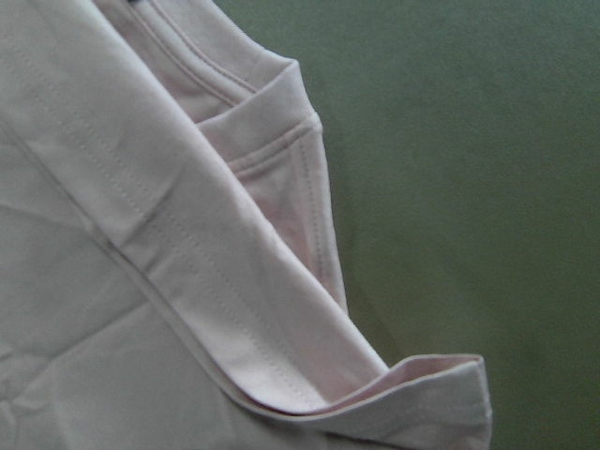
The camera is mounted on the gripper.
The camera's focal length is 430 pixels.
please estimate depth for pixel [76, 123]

About 5.6 inches.

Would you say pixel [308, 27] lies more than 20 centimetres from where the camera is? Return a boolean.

False

